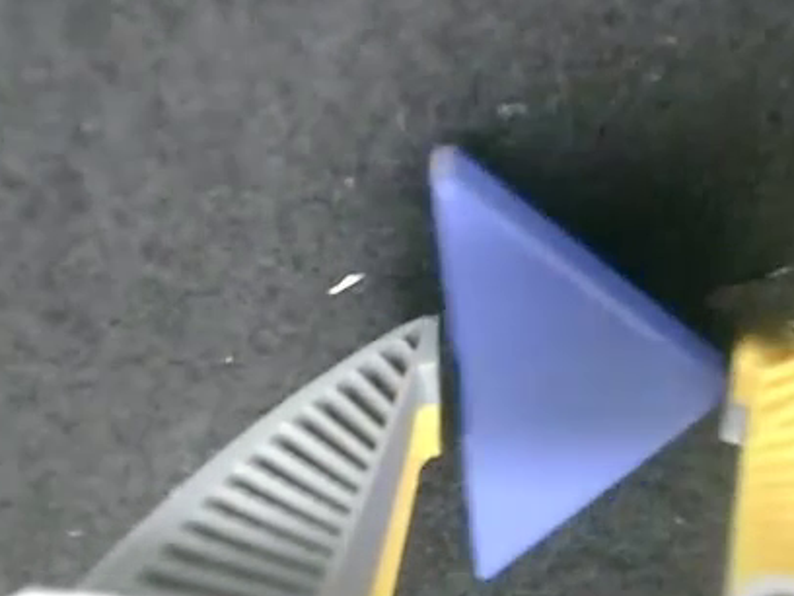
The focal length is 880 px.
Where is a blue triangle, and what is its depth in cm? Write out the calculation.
Position in the image: (545, 372)
Opposite edges: (457, 364), (694, 336)
Apparent size = √((694 − 457)² + (364 − 336)²) = 239 px
True size ≈ 2.9 cm
Distance from the camera = focal length × true size ÷ apparent size = 880 × 2.9 ÷ 239 = 10.7 cm
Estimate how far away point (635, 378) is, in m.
0.11
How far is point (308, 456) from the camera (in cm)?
9.5
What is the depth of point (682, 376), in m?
0.11
